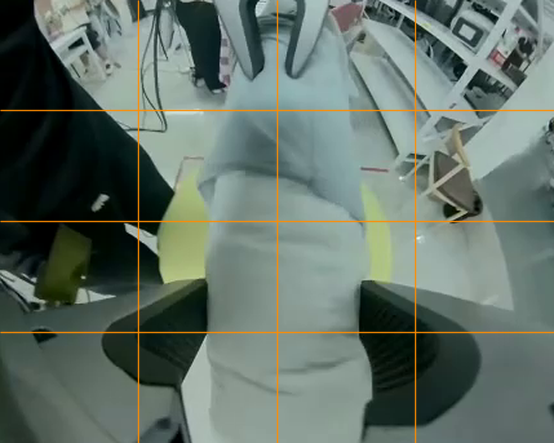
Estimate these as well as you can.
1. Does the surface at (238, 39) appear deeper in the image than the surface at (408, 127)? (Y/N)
N.
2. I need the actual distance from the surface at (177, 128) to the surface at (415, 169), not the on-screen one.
6.7 feet or so.
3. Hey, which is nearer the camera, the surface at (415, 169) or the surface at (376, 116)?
the surface at (415, 169)
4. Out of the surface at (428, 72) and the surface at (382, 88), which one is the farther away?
Looks like the surface at (382, 88).
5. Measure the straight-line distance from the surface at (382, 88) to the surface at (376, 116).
Approximately 1.3 feet.
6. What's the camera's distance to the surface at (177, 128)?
4.9 feet from the camera.
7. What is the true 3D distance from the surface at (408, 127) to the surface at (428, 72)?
Somewhere around 1.8 feet.
